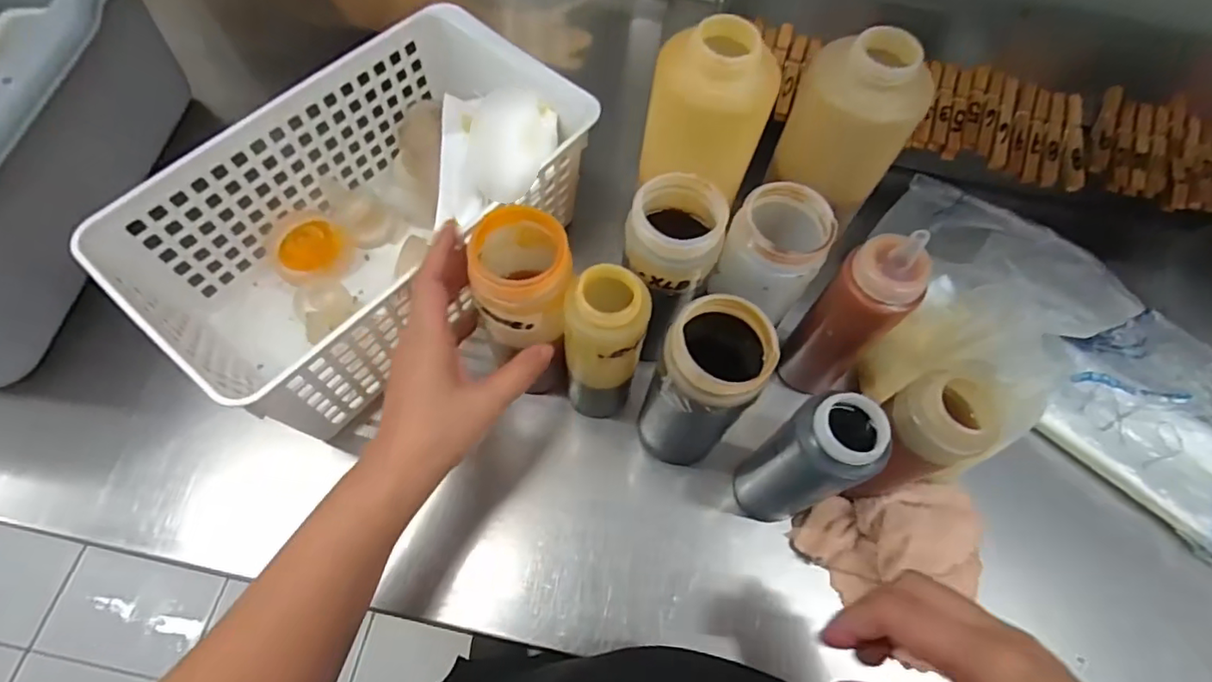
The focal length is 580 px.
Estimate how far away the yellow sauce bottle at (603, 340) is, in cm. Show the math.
Edge pixels: (616, 265), (586, 416)
Real span ≈ 9.9 cm
Span in the image = √((616 − 586)² + (416 − 265)²) = 154 px
Depth = focal length × real span ÷ span in the image = 580 × 9.9 ÷ 154 = 37.3 cm
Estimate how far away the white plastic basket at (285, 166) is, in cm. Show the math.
Edge pixels: (176, 366), (518, 47)
Real span ≈ 34.5 cm
Span in the image = √((518 − 176)² + (366 − 47)²) = 468 px
Depth = focal length × real span ÷ span in the image = 580 × 34.5 ÷ 468 = 42.8 cm
